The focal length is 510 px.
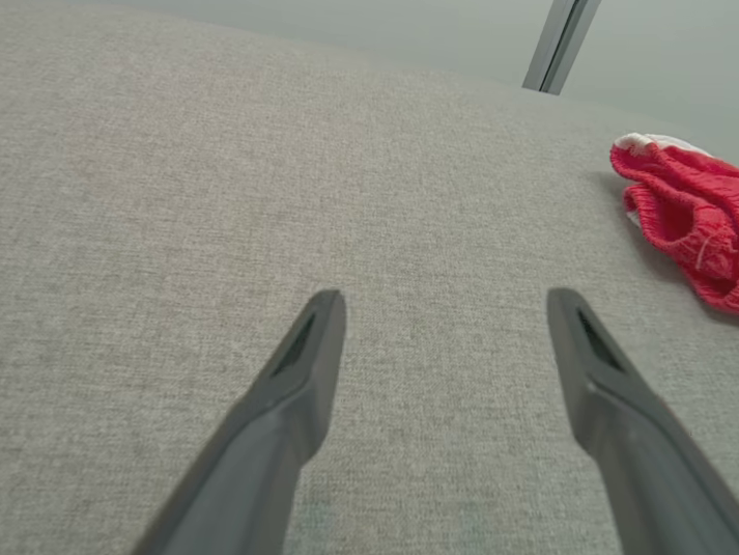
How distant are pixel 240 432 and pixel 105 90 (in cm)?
27.7

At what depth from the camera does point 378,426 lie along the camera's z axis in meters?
0.171

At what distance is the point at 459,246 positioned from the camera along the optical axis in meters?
0.237

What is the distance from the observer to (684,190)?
24.4cm

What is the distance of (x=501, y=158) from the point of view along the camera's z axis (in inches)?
12.06

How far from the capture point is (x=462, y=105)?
0.363m

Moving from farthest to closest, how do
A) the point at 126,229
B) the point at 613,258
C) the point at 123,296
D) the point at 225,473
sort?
the point at 613,258
the point at 126,229
the point at 123,296
the point at 225,473

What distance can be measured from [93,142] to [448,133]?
0.189m

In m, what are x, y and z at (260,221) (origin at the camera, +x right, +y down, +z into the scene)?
(-0.046, -0.024, 0.230)

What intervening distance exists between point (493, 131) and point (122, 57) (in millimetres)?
232

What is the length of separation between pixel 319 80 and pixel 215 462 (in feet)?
1.060

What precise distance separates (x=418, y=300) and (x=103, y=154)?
15.8 centimetres

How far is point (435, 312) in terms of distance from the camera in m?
0.207

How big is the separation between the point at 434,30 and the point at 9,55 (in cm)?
52.4

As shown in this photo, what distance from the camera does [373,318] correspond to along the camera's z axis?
0.200 metres

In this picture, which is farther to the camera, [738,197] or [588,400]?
[738,197]

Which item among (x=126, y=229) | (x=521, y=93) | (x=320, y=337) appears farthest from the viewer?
(x=521, y=93)

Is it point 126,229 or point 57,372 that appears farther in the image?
point 126,229

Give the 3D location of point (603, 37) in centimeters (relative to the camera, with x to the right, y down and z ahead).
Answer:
(34.1, -35.5, 69.5)

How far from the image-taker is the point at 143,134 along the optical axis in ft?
0.867

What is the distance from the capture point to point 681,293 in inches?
9.42

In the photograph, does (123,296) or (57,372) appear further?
(123,296)

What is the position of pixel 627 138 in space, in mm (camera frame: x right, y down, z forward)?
(146, -79, 269)
